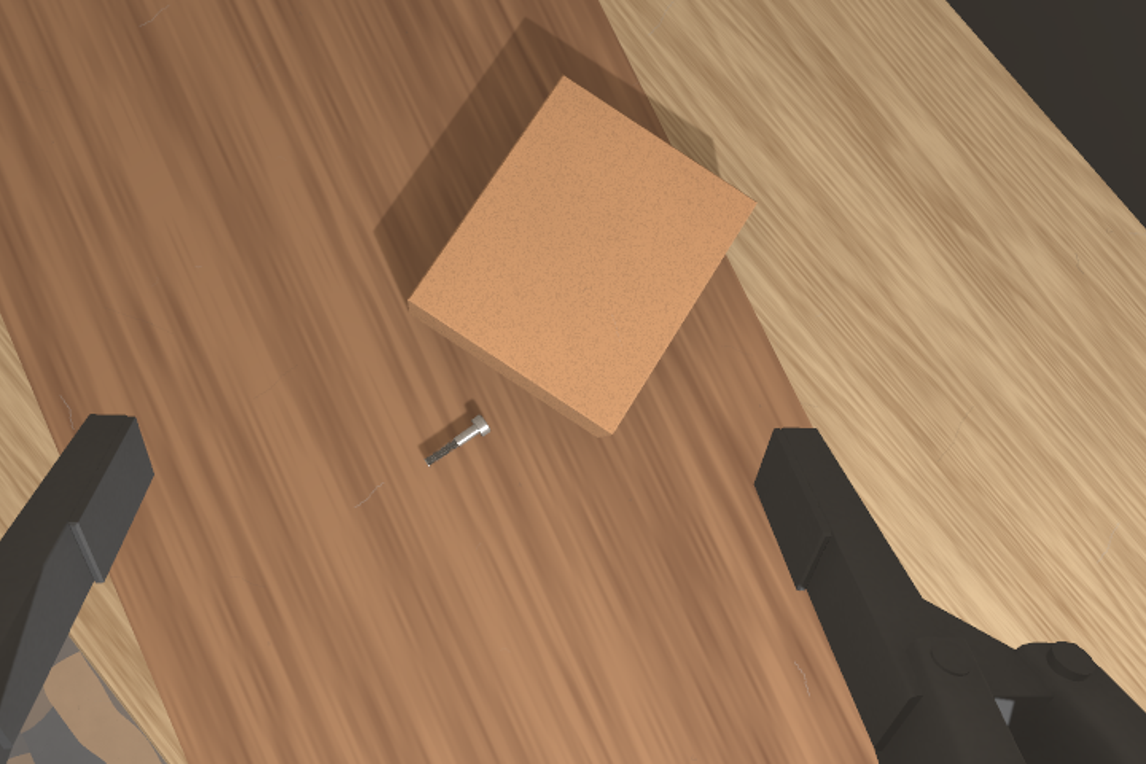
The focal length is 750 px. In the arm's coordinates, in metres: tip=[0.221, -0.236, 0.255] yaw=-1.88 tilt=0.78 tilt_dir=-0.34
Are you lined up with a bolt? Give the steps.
Bolt: at (460, 440)
Where the gripper would land if it went straight down: (443, 463)
Offset right in the image ≈ 0.008 m
Offset up in the image ≈ 0.011 m
Image right, in the arm's axes = (cos(yaw), sin(yaw)) = (cos(-1.88), sin(-1.88)) = (-0.304, -0.953)
Image up, in the arm's axes = (-sin(yaw), cos(yaw)) = (0.953, -0.304)
Move = offset right × image right + offset up × image up = 0.008 × (-0.304, -0.953) + 0.011 × (0.953, -0.304) = (0.008, -0.011) m
New position = tip + move = (0.221, -0.236) + (0.008, -0.011) = (0.229, -0.247) m
Length of the move = √(0.008² + (-0.011)²) = 0.014 m
Lined up (within 0.02 m)? 0.014 < 0.02, so yes
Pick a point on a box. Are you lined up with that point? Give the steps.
Box: at (581, 258)
Where the gripper would land if it went straight down: (443, 463)
Offset right in the image ≈ 0.059 m
Offset up in the image ≈ 0.091 m
Image right, in the arm's axes = (cos(yaw), sin(yaw)) = (cos(-1.88), sin(-1.88)) = (-0.304, -0.953)
Image up, in the arm's axes = (-sin(yaw), cos(yaw)) = (0.953, -0.304)
Move = offset right × image right + offset up × image up = 0.059 × (-0.304, -0.953) + 0.091 × (0.953, -0.304) = (0.069, -0.084) m
New position = tip + move = (0.221, -0.236) + (0.069, -0.084) = (0.290, -0.320) m
Length of the move = √(0.069² + (-0.084)²) = 0.109 m
Lined up (within 0.02 m)? 0.109 ≥ 0.02, so no
